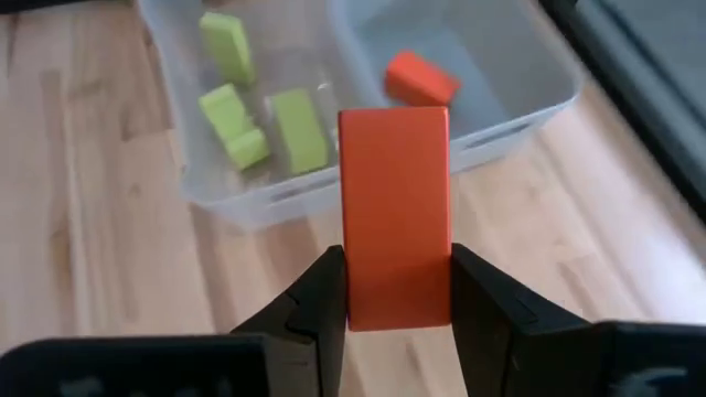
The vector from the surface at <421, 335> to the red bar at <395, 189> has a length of 0.20 m.
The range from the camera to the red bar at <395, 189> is 0.10 m.
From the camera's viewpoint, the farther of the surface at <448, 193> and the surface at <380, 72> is the surface at <380, 72>.
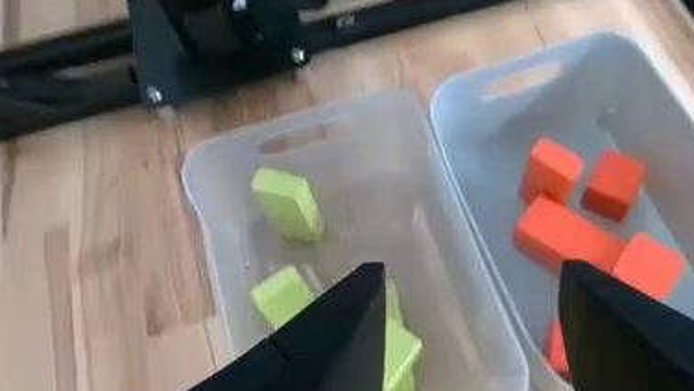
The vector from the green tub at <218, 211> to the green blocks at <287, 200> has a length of 0.05 m.
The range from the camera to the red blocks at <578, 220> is 0.35 m.
